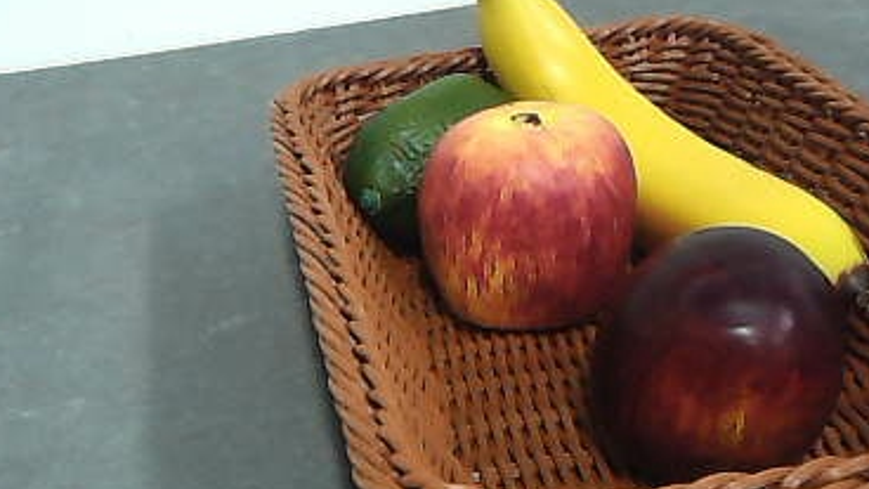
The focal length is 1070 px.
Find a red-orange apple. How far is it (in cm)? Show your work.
Pixel: (527, 185)
Edge pixels: (526, 102), (526, 327)
Span in the image = 327 − 102 = 225 px
Physical span ≈ 7.2 cm
Depth = focal length × physical span ÷ span in the image = 1070 × 7.2 ÷ 225 = 34.2 cm
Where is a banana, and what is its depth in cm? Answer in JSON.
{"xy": [690, 183], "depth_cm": 35.1}
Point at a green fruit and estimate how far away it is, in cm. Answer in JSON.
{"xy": [386, 159], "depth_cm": 38.5}
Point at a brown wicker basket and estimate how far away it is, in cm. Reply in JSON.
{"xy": [480, 466], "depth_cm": 30.5}
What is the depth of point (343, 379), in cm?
26.3
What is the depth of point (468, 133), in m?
0.337
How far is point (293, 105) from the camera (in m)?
0.417
